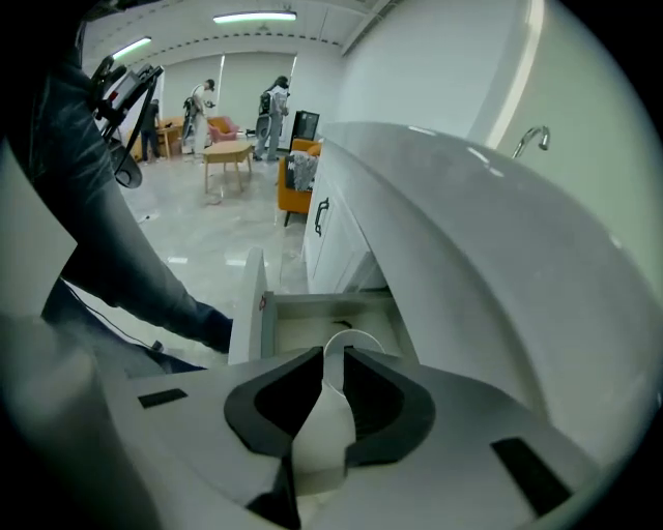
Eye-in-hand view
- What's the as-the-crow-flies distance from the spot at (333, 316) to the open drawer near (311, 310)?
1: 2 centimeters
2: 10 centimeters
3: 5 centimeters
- 3
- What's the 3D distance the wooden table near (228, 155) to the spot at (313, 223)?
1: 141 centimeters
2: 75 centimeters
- 1
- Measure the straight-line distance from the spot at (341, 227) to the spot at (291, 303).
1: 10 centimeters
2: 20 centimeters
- 2
